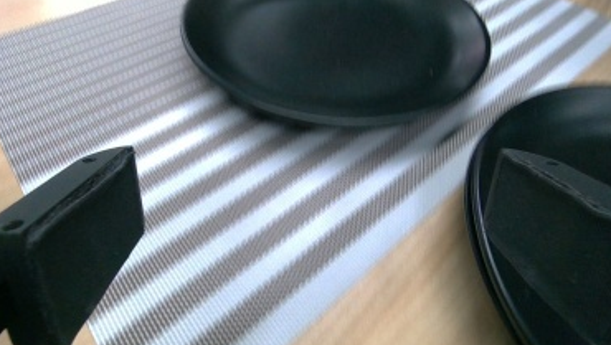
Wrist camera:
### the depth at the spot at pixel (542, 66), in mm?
Close to 276 millimeters.

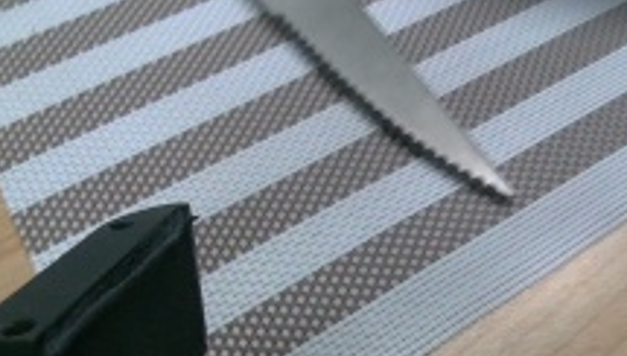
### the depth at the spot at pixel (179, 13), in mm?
Close to 168 millimeters.

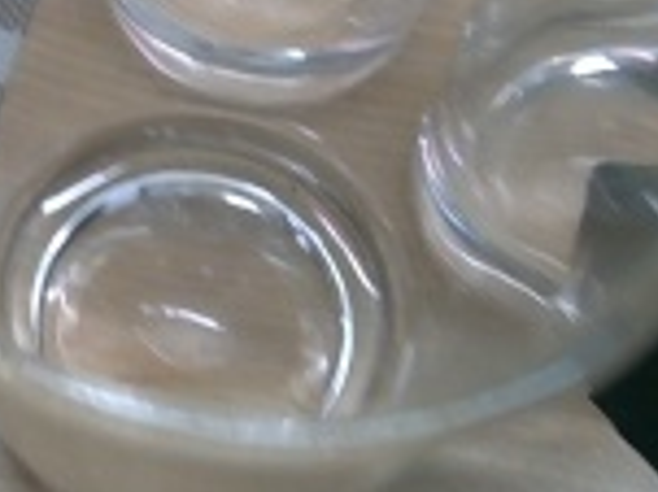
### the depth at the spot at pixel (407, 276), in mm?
Close to 156 millimeters.

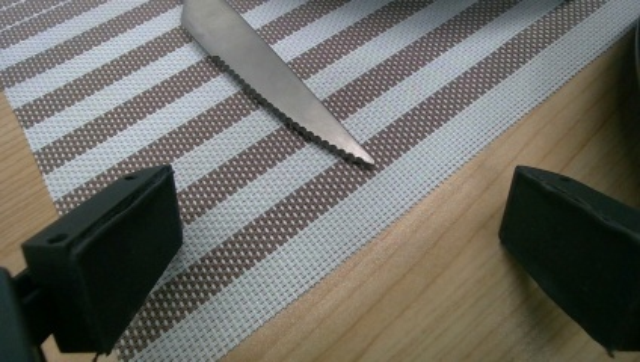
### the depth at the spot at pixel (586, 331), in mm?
Close to 65 millimeters.

